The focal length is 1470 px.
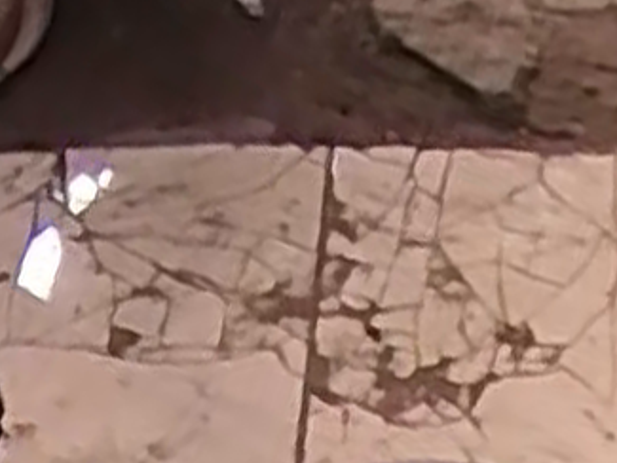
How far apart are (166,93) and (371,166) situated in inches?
7.23

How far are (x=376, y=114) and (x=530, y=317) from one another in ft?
0.774

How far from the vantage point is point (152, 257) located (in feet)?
3.298

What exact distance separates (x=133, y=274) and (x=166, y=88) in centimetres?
19.0

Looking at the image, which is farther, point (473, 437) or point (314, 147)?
point (314, 147)

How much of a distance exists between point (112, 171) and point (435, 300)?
0.262 metres

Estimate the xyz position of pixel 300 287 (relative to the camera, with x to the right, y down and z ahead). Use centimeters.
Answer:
(-0.5, 3.7, 97.5)

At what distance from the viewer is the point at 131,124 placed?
3.618 ft

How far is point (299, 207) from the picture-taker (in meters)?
1.013

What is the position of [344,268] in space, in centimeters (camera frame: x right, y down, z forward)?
(2.5, 2.5, 100.2)

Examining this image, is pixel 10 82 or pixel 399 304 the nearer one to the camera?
pixel 399 304

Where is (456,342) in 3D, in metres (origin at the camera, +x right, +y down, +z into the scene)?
(0.095, 0.071, 0.941)

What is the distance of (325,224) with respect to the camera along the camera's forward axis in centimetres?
101.4

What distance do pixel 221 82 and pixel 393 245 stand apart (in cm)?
22.0

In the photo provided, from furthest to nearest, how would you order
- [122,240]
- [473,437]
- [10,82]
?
[10,82], [122,240], [473,437]

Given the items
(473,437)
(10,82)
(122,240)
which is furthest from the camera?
(10,82)

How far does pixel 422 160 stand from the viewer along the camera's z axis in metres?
1.024

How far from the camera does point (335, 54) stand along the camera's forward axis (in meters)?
1.161

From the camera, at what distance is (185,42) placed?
1.155 metres

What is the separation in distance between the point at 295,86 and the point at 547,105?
0.687 feet

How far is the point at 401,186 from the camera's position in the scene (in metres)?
1.027

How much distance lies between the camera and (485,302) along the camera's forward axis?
0.960 metres
